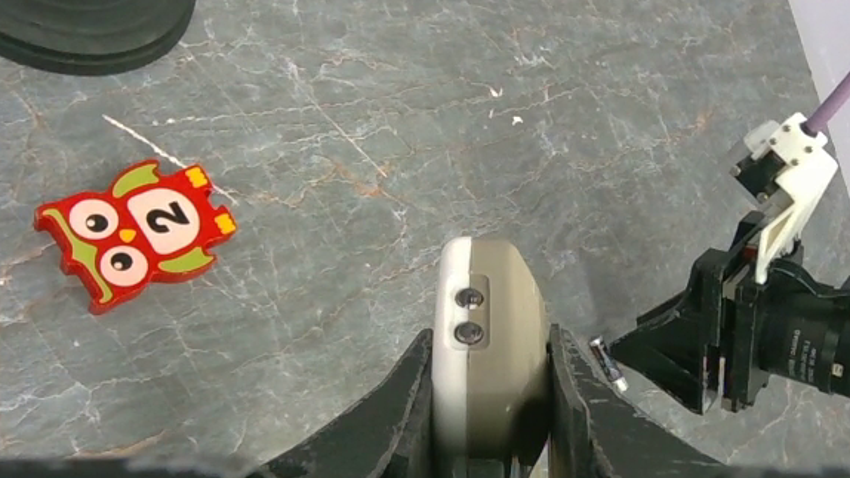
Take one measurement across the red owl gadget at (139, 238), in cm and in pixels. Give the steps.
True size ~ 4.7 cm
Edges: (115, 181), (158, 280)
Size in the image = sqrt((158 - 115)**2 + (280 - 181)**2) = 108 px
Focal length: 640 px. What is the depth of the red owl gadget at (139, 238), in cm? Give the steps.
Distance from the camera = focal length * true size / size in the image = 640 * 4.7 / 108 = 27.9 cm
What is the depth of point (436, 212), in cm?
39.6
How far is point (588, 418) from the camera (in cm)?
9.3
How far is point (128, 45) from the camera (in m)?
0.297
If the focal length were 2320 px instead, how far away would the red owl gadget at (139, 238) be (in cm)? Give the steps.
Distance from the camera = focal length * true size / size in the image = 2320 * 4.7 / 108 = 101.0 cm
